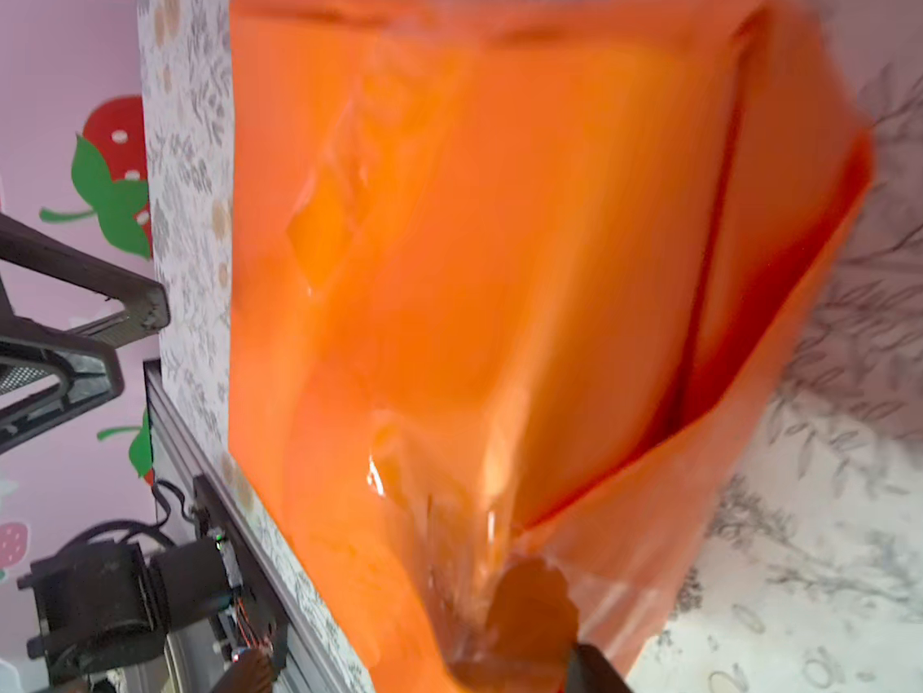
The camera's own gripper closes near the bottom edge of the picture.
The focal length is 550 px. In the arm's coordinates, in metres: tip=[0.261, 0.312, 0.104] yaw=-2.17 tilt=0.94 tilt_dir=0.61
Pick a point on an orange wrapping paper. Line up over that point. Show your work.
Orange wrapping paper: at (549, 196)
Where the gripper would land: (687, 532)
Offset right in the picture ≈ 0.019 m, ignoring height (the point only appears left of the landing spot because of the viewpoint)
Offset up in the picture ≈ 0.075 m
Picture right, in the arm's axes = (cos(yaw), sin(yaw)) = (cos(-2.17), sin(-2.17)) = (-0.564, -0.826)
Picture up, in the arm's axes = (-sin(yaw), cos(yaw)) = (0.826, -0.564)
Move = offset right * picture right + offset up * picture up = 0.019 * (-0.564, -0.826) + 0.075 * (0.826, -0.564) = (0.051, -0.058) m
Goal = tip + move = (0.261, 0.312) + (0.051, -0.058) = (0.312, 0.254) m
Distance to move = sqrt(0.051^2 + (-0.058)^2) = 0.077 m
Lined up to begin with (within 0.02 m)? 0.077 >= 0.02, so no
